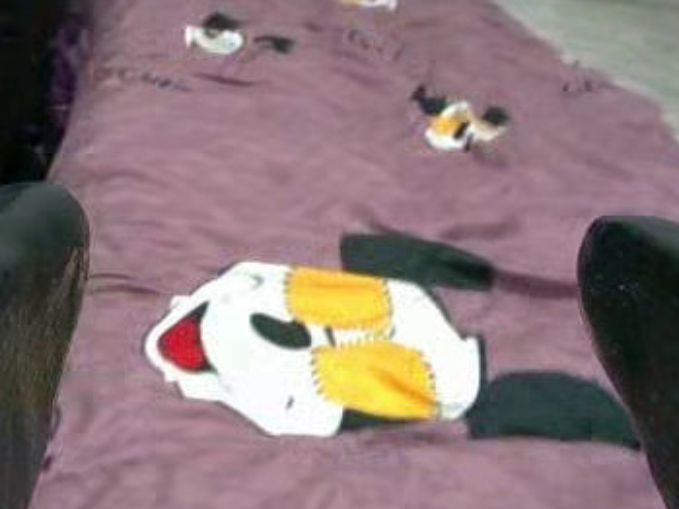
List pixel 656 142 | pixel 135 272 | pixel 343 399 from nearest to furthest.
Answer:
pixel 343 399
pixel 135 272
pixel 656 142

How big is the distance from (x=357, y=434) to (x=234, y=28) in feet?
2.222

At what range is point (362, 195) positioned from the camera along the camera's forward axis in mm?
633

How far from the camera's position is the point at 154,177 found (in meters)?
0.606

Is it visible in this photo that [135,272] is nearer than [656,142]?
Yes

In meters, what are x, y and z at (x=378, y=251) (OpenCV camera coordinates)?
(0.026, -0.003, 0.551)

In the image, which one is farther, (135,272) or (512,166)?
(512,166)

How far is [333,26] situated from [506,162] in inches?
15.38

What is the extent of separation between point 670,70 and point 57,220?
1253mm

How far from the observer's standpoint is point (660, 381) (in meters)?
0.088

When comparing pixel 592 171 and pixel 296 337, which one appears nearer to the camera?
pixel 296 337

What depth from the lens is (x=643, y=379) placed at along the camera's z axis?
0.092 m

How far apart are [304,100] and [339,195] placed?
20.7 centimetres

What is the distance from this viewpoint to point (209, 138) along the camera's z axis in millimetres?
685

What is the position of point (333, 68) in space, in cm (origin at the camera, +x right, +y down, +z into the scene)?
(-0.8, -21.0, 88.3)

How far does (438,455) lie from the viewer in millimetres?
377

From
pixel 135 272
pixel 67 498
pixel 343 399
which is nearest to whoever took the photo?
pixel 67 498

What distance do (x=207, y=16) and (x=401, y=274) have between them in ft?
1.882

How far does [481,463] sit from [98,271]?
270mm

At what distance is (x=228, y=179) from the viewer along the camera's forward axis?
24.53 inches

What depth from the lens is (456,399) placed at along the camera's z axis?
1.436 feet

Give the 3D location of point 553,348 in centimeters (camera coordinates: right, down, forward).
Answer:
(12.5, 5.4, 48.8)

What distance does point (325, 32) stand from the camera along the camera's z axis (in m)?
0.987
